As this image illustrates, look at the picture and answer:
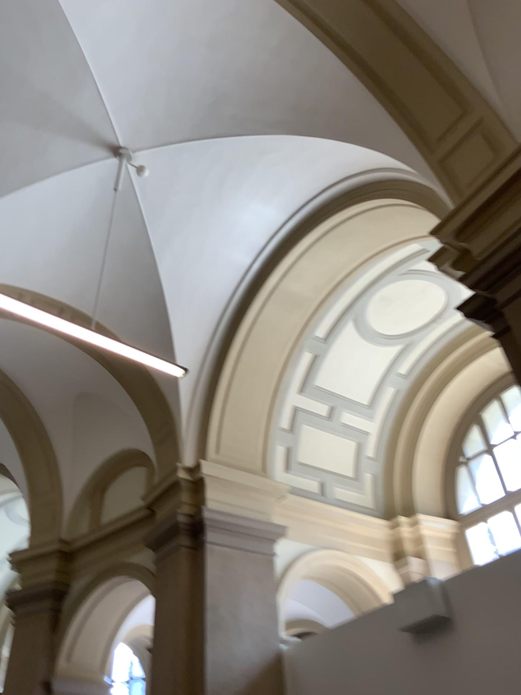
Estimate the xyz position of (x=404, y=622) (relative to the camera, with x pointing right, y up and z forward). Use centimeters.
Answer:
(106, -205, 428)

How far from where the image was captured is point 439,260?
12.7 feet

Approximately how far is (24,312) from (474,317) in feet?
9.56

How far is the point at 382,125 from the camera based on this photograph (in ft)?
14.4

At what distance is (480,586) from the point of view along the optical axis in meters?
4.01

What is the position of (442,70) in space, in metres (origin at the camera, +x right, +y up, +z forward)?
(1.26, 1.92, 4.02)

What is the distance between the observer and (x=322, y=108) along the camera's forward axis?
468cm

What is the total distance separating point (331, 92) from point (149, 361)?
256cm

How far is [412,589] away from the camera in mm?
4426

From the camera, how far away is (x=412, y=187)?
4.48 m

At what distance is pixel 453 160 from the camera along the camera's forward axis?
157 inches

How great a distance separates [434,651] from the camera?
4.10 meters

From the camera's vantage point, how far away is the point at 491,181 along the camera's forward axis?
355 cm

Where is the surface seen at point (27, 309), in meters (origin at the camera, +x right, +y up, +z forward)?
(-1.54, 0.24, 3.79)
